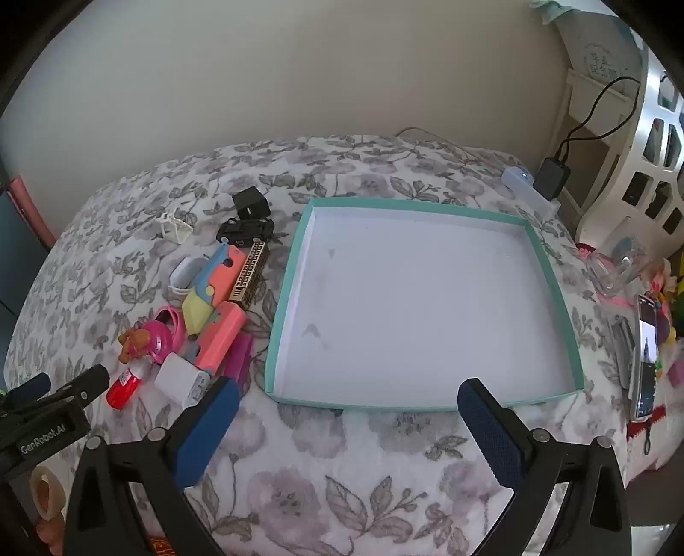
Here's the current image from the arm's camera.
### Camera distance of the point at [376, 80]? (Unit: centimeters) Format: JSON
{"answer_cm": 39.7}

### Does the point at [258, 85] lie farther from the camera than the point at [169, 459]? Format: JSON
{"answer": true}

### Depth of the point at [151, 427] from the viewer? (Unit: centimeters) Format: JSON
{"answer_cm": 19.1}

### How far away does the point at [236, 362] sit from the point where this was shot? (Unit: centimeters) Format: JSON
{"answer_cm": 22.3}

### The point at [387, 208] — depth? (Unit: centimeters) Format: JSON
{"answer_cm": 30.9}

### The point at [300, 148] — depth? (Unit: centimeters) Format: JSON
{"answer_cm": 45.2}

